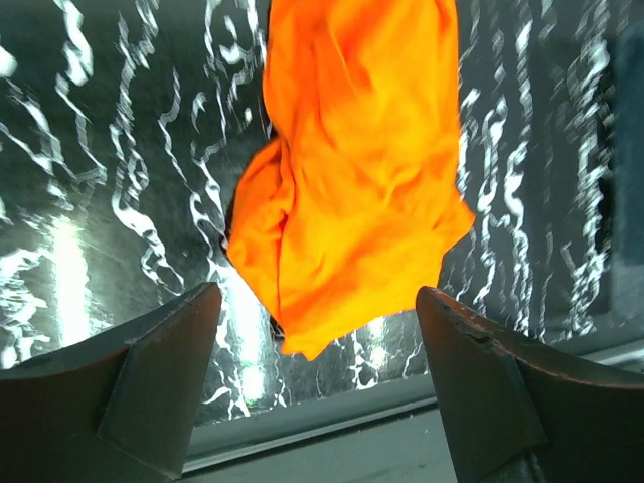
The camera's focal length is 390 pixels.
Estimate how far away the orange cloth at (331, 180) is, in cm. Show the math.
Actual size ≈ 19.0 cm
Edge pixels: (242, 180), (453, 180)
Apparent size = 453 - 242 = 211 px
Distance = focal length * actual size / apparent size = 390 * 19.0 / 211 = 35.1 cm
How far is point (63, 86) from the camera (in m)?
0.27
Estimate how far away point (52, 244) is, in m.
0.28
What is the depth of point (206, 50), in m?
0.30
